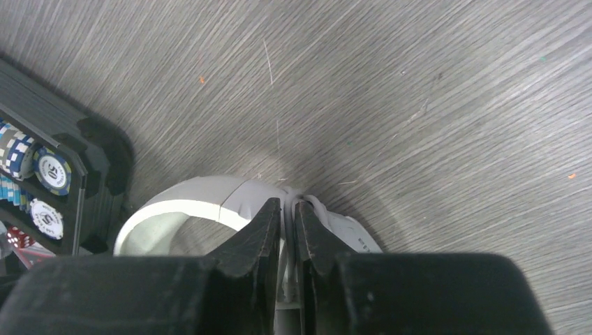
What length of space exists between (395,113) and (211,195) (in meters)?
0.117

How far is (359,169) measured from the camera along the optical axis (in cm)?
20.0

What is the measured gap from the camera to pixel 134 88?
0.240m

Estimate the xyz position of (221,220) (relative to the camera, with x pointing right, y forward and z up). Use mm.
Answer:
(-35, 151, -25)

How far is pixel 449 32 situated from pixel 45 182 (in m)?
0.305

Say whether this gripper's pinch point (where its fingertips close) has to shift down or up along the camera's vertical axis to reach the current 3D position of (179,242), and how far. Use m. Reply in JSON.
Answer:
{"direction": "down", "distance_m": 0.049}

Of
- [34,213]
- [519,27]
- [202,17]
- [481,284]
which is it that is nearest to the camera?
[481,284]

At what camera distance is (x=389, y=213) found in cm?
20.3

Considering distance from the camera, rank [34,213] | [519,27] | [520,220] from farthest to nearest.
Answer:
1. [34,213]
2. [520,220]
3. [519,27]

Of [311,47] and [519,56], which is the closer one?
[519,56]

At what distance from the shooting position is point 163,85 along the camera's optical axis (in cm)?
23.0

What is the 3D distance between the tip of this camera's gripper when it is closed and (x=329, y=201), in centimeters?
7.2

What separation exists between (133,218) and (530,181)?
22.9 cm

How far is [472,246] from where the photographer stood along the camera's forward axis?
0.192m

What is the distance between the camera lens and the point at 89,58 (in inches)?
9.62

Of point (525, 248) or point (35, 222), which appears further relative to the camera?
point (35, 222)

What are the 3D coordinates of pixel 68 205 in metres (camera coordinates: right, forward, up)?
(-0.178, 0.238, -0.027)

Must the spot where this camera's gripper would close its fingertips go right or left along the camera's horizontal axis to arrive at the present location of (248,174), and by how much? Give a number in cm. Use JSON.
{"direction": "left", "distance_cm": 3.1}

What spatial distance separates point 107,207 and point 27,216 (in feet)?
0.271

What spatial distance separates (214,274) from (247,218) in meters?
0.105

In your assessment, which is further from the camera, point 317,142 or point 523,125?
point 317,142

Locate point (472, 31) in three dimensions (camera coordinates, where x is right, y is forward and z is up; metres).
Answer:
(0.093, 0.154, 0.072)

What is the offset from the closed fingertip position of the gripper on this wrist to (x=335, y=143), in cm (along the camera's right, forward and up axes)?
(3.1, 5.0, 3.6)

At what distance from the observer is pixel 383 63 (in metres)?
0.174

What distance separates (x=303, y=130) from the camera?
0.204m

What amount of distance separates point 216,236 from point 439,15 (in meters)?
0.227

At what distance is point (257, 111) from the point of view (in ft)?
0.690
